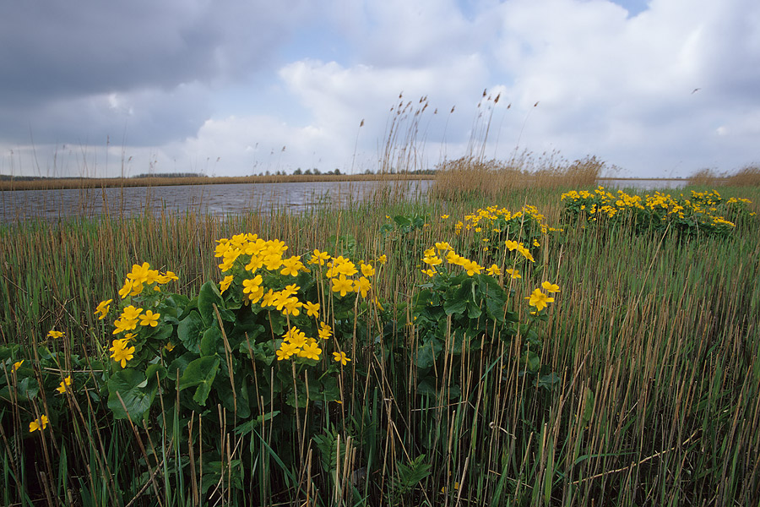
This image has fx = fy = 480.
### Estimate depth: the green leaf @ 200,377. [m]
1.06 meters

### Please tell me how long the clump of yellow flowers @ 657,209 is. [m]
1.35 meters

